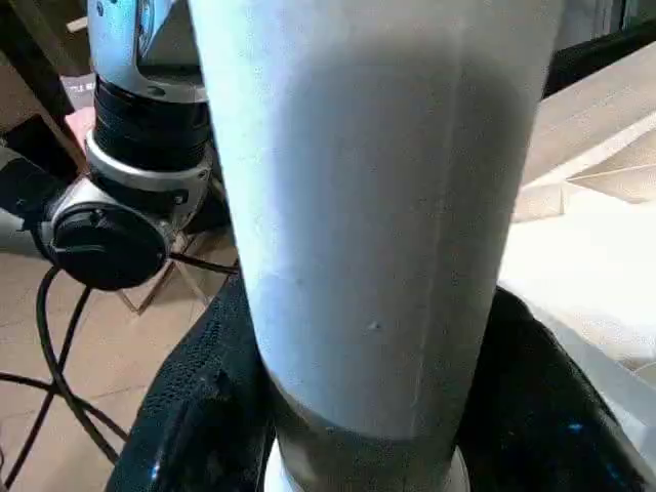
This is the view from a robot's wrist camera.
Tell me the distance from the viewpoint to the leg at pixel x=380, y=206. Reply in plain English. Seen from the camera, the leg at pixel x=380, y=206 lies at a depth of 5.1 cm.
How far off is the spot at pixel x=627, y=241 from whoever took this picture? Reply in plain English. Relative to the camera, the spot at pixel x=627, y=241 sits at a depth of 31.1 cm.
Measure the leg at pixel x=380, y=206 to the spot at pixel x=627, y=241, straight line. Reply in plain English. The vector from the leg at pixel x=380, y=206 to the spot at pixel x=627, y=241 has a length of 34.1 cm.
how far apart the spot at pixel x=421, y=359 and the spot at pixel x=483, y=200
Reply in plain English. The 3D distance between the spot at pixel x=421, y=359 and the spot at pixel x=483, y=200 comes to 2.6 cm.
